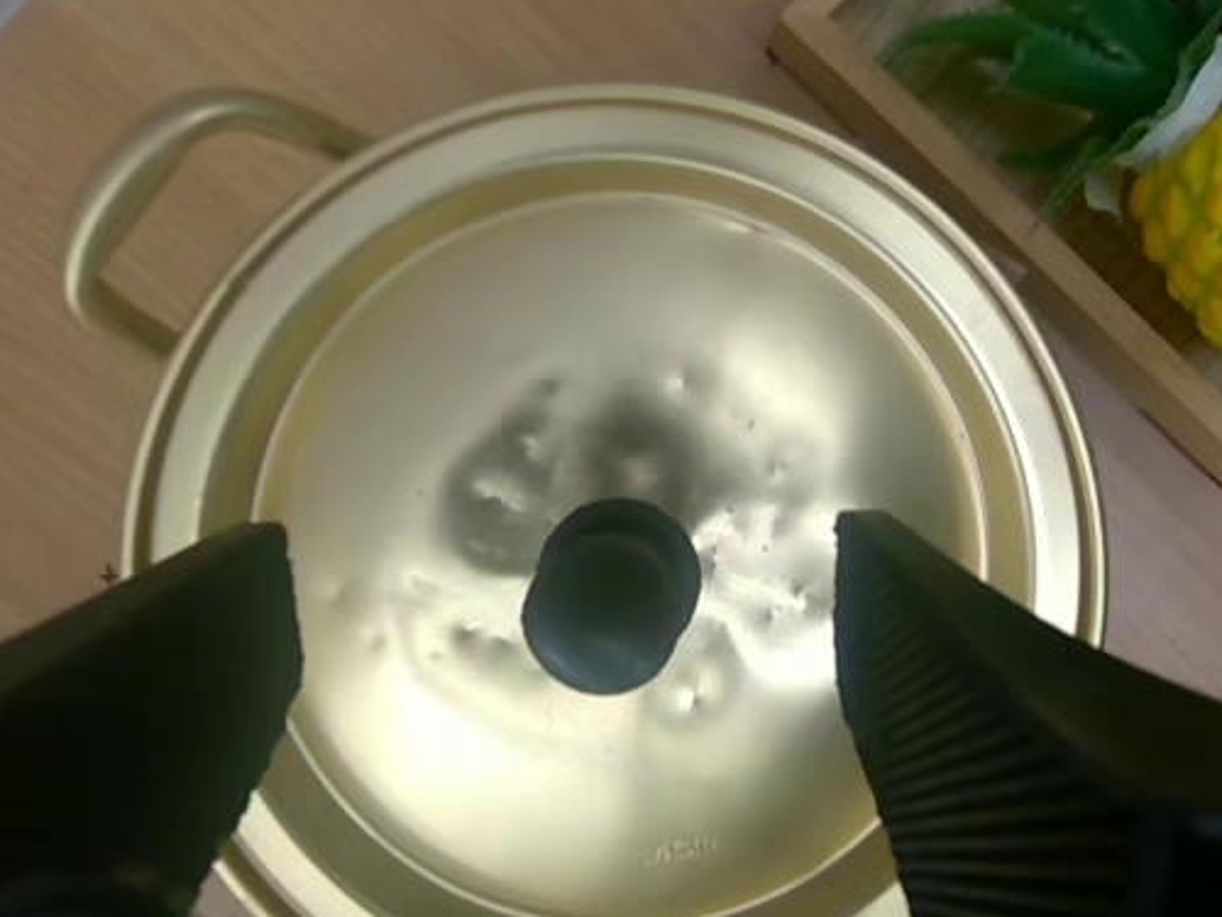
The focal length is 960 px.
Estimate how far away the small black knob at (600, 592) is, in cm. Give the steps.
Actual span ≈ 2.5 cm
Edges: (535, 566), (687, 627)
Apparent span = √((687 − 535)² + (627 − 566)²) = 164 px
Depth = focal length × actual span ÷ apparent span = 960 × 2.5 ÷ 164 = 14.6 cm
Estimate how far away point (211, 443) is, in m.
0.164
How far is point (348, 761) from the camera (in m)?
0.171
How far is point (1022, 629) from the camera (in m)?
0.081
